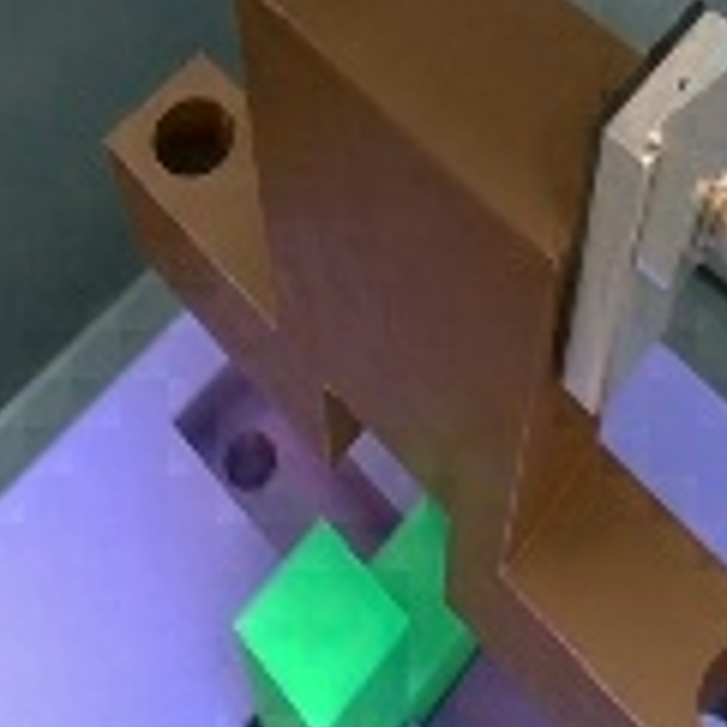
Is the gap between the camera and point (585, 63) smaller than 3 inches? No.
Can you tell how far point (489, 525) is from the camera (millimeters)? 167
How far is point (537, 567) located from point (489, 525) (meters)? 0.014
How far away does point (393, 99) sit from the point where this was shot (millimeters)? 126
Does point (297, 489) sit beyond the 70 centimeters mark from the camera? No.
